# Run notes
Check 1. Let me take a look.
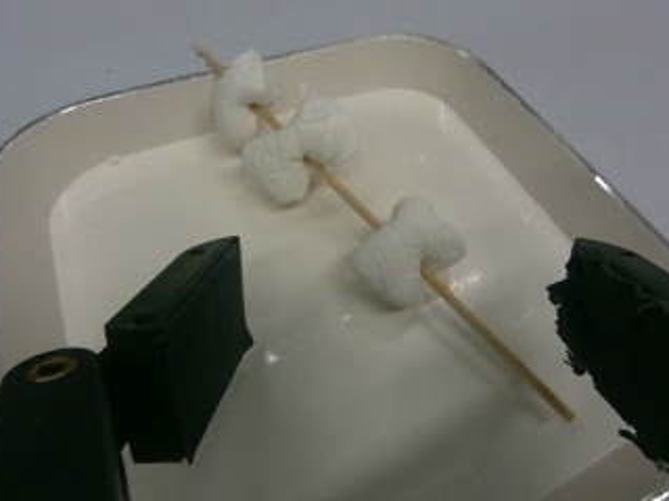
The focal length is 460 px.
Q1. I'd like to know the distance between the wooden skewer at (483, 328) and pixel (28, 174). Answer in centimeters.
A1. 12.8 centimetres

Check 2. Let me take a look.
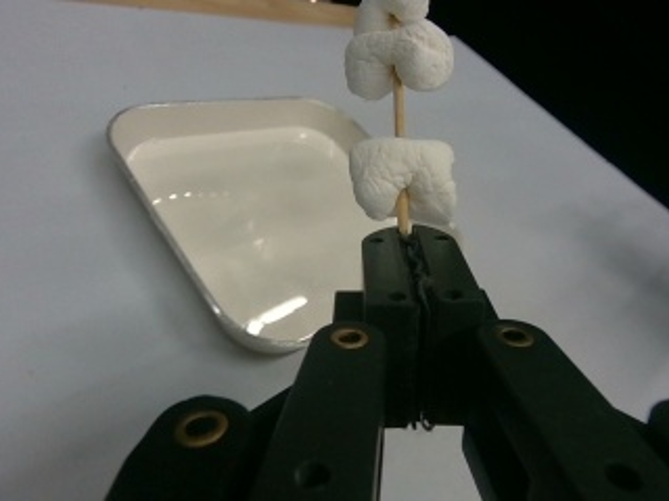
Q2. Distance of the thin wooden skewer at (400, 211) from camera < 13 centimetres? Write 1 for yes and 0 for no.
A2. 1

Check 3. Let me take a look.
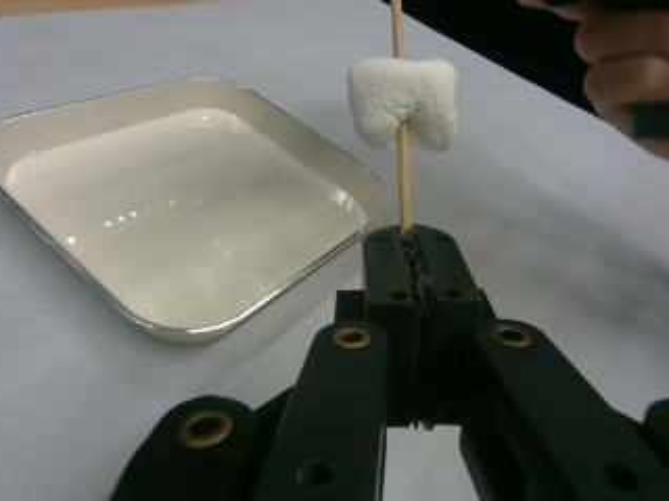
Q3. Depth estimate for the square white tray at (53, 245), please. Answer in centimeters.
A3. 17.4 centimetres

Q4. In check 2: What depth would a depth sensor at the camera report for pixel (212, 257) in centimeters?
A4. 20.7 centimetres

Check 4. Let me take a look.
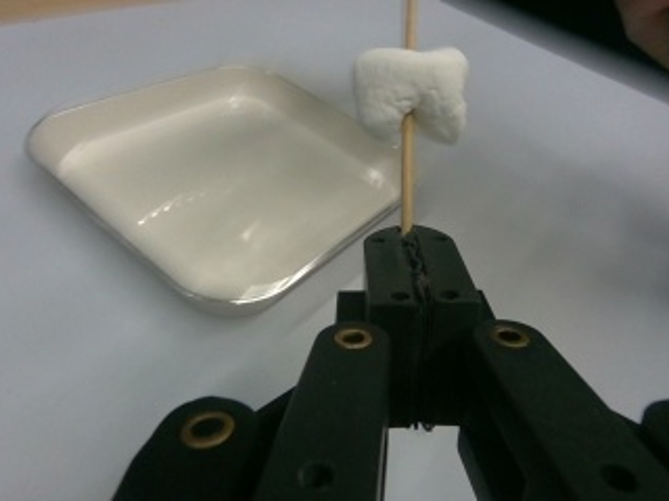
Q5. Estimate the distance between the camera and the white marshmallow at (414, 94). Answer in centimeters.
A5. 11.5 centimetres

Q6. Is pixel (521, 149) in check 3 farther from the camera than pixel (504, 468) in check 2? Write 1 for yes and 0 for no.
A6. 1

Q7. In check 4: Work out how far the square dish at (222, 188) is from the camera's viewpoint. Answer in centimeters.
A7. 23.6 centimetres

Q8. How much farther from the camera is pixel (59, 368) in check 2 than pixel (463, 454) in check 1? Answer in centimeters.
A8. 5.7 centimetres

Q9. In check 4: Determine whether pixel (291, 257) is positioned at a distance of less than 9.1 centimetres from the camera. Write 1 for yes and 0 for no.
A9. 0

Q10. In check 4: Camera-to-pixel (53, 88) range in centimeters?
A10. 27.3 centimetres

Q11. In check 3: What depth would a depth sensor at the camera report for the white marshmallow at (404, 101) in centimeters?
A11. 12.2 centimetres

